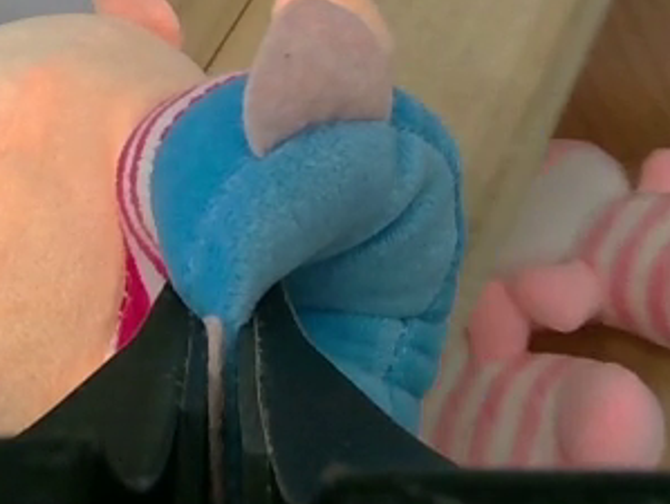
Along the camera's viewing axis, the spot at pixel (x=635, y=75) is 458 mm out.
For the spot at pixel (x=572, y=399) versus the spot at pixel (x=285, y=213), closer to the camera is the spot at pixel (x=285, y=213).
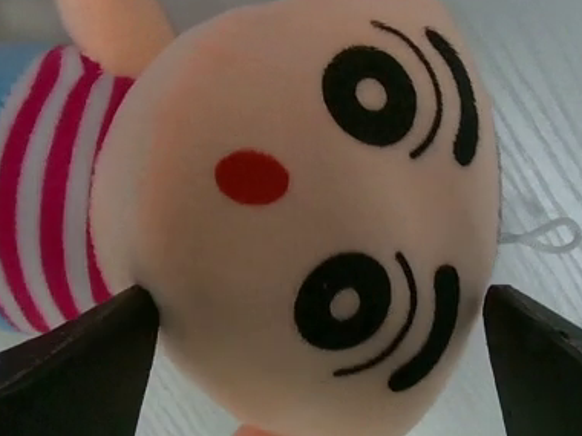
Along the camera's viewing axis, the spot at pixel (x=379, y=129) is 126 mm out.
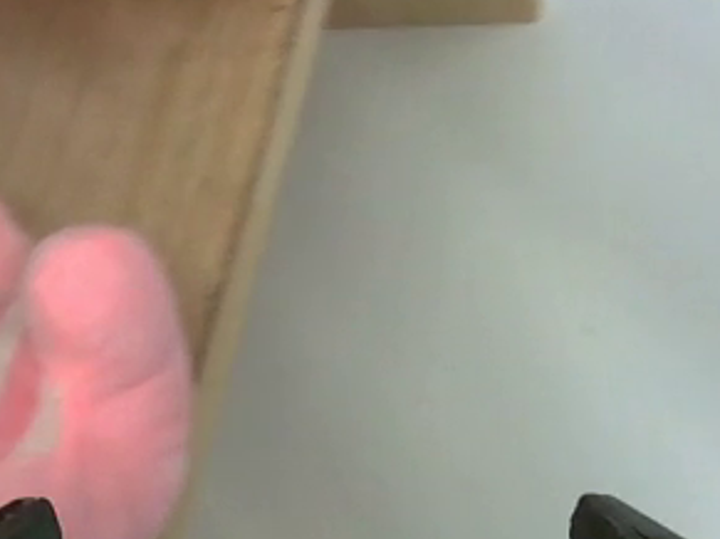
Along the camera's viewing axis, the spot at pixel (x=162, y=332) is 257 mm out.
